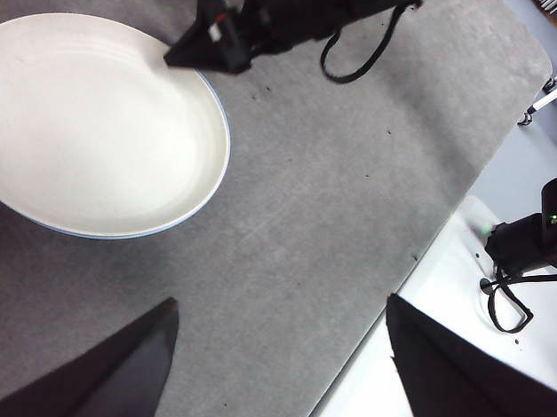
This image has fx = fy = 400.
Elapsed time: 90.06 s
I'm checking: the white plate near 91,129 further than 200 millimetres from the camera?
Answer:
yes
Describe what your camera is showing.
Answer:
A white, blue-rimmed plate lies on a mottled grey surface with a black mechanical part reaching over its edge, while dark blurry gripper fingers show at the bottom and another black device with a cable is at the right.
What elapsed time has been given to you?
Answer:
90.06 s
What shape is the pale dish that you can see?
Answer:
It looks oval, with a smoothly curved rim.
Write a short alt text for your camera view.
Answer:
A white plate with a blue rim on a grey surface, with black robotic parts around it.
